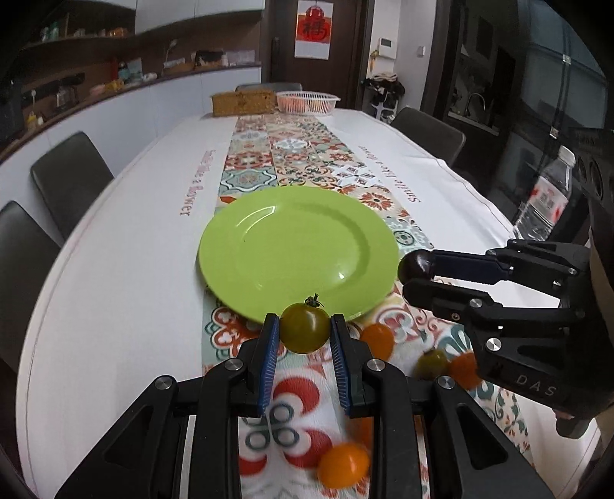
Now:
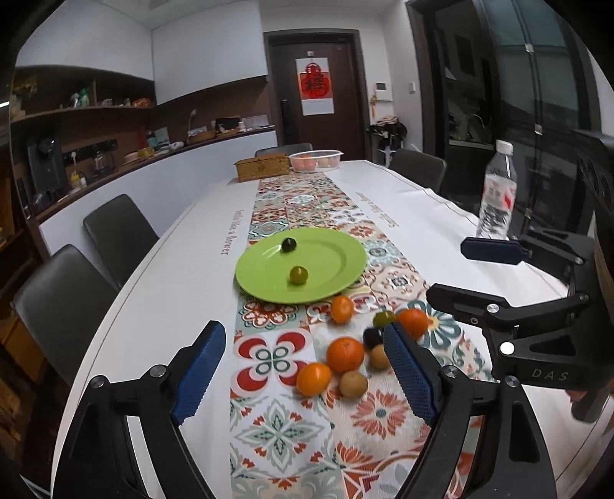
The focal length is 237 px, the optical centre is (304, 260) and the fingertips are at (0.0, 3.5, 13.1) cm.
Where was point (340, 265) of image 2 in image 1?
[359, 258]
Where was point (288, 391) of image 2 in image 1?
[300, 477]
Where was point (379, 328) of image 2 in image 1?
[425, 371]
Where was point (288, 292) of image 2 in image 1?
[279, 296]
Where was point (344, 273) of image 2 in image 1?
[369, 275]
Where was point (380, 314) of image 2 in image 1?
[429, 353]
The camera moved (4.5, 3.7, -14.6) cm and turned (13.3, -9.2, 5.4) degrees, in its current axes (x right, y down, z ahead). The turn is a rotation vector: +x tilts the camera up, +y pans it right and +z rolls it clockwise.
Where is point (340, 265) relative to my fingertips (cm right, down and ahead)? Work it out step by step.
Match in image 1: (359, 258)
Lens distortion: small
Corrected for the turn = (359, 258) rotated by (-13.3, 9.2, -5.4) degrees = (405, 308)
Parallax in x = 405 - 340 = 65 px
Pixels from centre = 405 - 304 = 101 px
Depth = (focal length · move right - pixels from centre · move ahead) / parallax = (237 · 4.5 - 101 · (-14.6)) / 65 = (1066.5 - (-1474.6)) / 65 = 2541.1 / 65 = 39.1 cm
Right of the camera = (x - centre x) · depth / focal length = (340 - 304) · 39.1 / 237 = 5.9 cm
Down from the camera = (y - centre y) · depth / focal length = (265 - 260) · 39.1 / 237 = 0.8 cm
From the fingertips = (right, down, depth) - fingertips = (5.9, 0.8, 39.1) - (0.0, 3.5, 13.1) = (5.9, -2.7, 26.0) cm
Between the fingers? no
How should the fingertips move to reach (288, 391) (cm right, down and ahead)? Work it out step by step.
Match in image 1: (300, 477)
Lens distortion: too large to triangulate
Estimated depth ≈ 21.9 cm
Right of the camera ≈ -1.7 cm
Down from the camera ≈ 13.6 cm
From the fingertips = (right, down, depth) - fingertips = (-1.7, 13.6, 21.9) - (0.0, 3.5, 13.1) = (-1.7, 10.1, 8.8) cm
Between the fingers? no
